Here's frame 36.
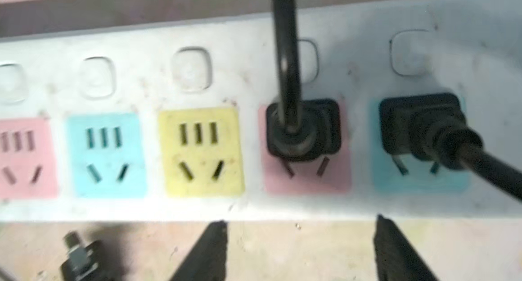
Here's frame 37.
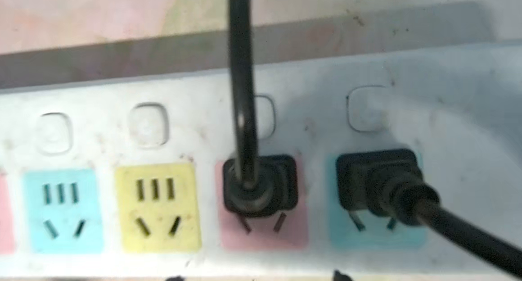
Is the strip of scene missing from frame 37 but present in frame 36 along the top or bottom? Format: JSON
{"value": "bottom"}
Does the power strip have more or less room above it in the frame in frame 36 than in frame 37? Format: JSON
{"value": "less"}
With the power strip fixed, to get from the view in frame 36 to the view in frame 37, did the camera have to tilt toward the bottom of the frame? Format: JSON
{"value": "no"}
